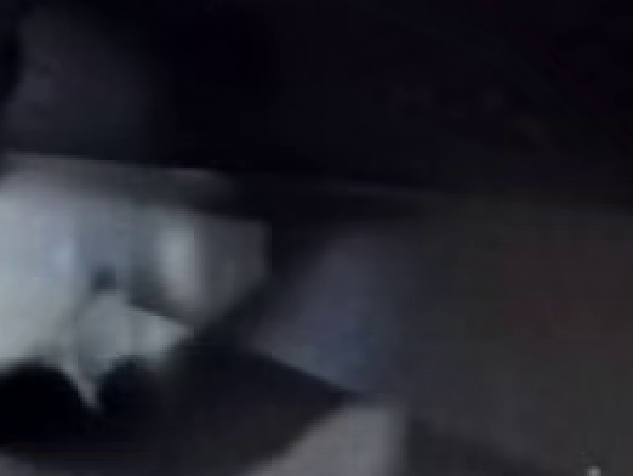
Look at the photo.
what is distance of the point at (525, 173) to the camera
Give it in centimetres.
Approx. 11.8 cm.
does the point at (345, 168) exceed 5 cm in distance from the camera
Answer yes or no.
Yes.
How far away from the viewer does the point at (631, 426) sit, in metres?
Approx. 0.097 m.
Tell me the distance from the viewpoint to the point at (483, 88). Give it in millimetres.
Approx. 109 mm.
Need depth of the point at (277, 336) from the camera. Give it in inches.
Approx. 4.9 in.
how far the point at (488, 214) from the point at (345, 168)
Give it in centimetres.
Approx. 2.5 cm.
